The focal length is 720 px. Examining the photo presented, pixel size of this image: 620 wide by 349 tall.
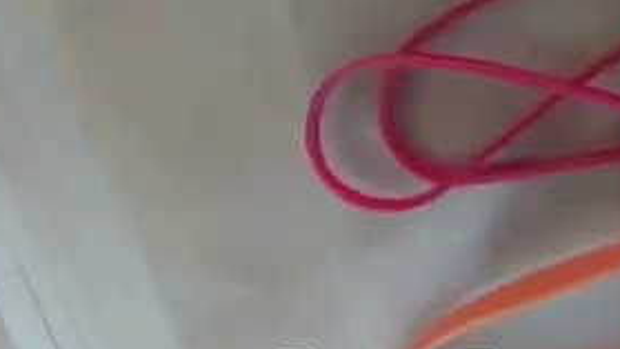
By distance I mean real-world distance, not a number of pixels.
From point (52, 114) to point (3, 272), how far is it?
4.2 cm

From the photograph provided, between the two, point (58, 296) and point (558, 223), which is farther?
point (58, 296)

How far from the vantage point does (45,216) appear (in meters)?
0.15

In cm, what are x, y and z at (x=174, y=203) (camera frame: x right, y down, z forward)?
(-2.6, 0.6, 13.8)

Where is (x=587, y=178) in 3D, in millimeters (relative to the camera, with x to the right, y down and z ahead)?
(43, 1, 112)

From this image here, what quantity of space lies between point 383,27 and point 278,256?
0.152ft

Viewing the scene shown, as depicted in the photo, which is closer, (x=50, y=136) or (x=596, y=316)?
(x=596, y=316)

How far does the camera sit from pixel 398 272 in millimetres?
128

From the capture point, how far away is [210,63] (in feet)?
0.41

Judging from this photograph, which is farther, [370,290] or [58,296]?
[58,296]

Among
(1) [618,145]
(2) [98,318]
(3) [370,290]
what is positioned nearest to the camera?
(1) [618,145]

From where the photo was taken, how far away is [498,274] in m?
0.12

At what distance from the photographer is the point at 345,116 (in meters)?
0.12

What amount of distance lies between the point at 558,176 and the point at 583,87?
1.5cm

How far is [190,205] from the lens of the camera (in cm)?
13.7

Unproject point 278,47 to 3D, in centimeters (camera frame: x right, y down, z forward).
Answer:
(-0.5, -2.0, 12.1)

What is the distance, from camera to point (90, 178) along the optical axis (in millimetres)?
142

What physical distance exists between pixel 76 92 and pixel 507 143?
7.8 cm

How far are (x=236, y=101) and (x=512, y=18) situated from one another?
4.7 centimetres

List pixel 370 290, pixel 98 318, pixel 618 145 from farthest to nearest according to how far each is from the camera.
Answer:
pixel 98 318 → pixel 370 290 → pixel 618 145

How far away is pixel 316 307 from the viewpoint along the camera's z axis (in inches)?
5.36

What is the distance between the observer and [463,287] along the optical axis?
0.413 feet

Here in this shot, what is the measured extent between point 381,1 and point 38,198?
80mm
